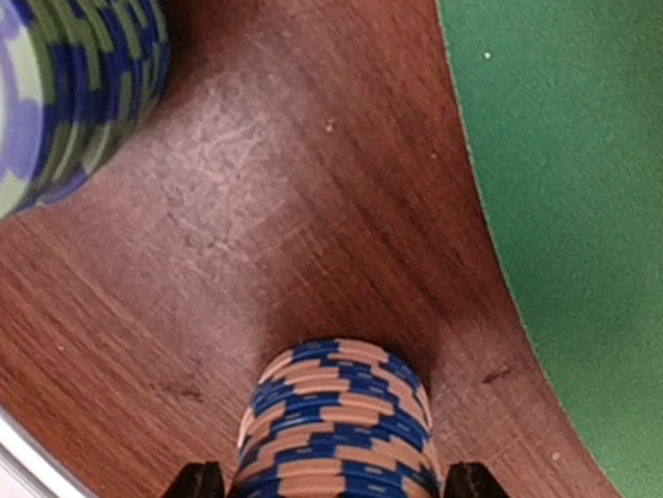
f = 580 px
Q: In this image, which is closer: the spot at pixel 154,2 or the spot at pixel 440,324? Reply in plain English.
A: Between the spot at pixel 154,2 and the spot at pixel 440,324, the one that comes first in depth is the spot at pixel 154,2.
Q: For this image, determine the depth of the spot at pixel 26,166. Roughly is fine. Reply in plain English.
A: The camera depth at the spot at pixel 26,166 is 66 mm.
Q: closer one? the spot at pixel 631,76 / the spot at pixel 151,252
Reply in plain English.
A: Looking at the spot at pixel 631,76 and the spot at pixel 151,252, the camera sits closer to the spot at pixel 631,76.
Q: How far away does the spot at pixel 236,170 sit from the point where this was shot? Roughly is fine. Reply in plain English.
A: The camera sees the spot at pixel 236,170 at a depth of 110 mm.
Q: Depth to the spot at pixel 359,269, please. Roughly is fine. Reply in plain English.
A: From the viewpoint of this photo, the spot at pixel 359,269 is 117 mm away.
